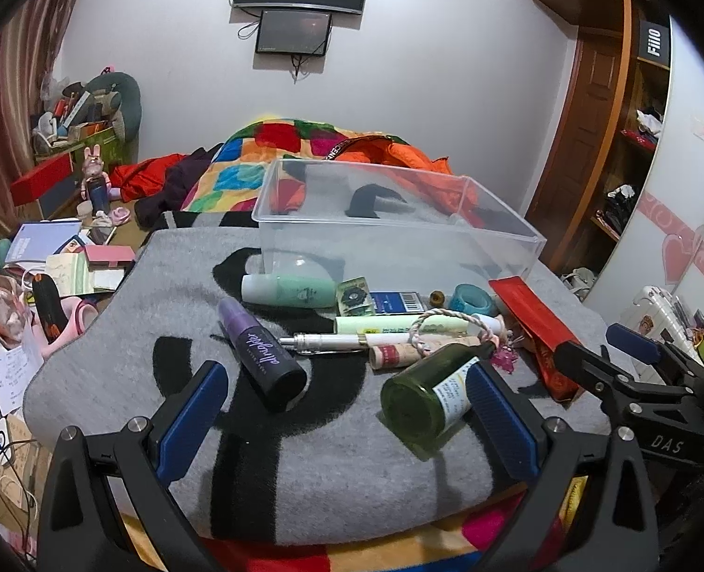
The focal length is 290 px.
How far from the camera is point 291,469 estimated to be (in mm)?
120

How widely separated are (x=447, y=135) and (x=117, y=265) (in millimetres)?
2023

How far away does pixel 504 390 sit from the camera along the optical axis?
83 mm

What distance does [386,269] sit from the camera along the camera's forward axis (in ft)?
0.76

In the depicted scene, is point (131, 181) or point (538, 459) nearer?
point (538, 459)

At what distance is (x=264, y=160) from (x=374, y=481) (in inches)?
31.87

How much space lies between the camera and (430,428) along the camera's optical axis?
0.12 m

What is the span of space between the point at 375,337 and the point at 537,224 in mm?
2514

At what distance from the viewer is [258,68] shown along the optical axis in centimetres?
125.9

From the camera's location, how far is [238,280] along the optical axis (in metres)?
0.23

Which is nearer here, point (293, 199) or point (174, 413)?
point (174, 413)

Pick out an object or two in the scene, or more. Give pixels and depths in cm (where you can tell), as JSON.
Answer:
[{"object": "white pen", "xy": [329, 341], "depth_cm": 18.4}, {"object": "green glass bottle", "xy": [427, 394]}, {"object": "red flat box", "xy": [533, 326], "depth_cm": 19.9}, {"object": "wardrobe", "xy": [628, 143]}, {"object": "grey blanket", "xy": [329, 460], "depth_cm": 12.9}, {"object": "mint tube", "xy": [291, 290], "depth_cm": 21.0}]

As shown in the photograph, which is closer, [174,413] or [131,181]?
[174,413]

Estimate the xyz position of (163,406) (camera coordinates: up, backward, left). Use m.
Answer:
(-0.038, -0.070, 0.059)

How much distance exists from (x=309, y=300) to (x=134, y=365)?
14.0cm

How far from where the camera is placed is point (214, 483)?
0.342 ft

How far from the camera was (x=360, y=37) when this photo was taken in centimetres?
122.4

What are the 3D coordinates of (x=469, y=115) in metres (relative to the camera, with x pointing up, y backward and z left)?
(1.204, -1.652, -0.841)
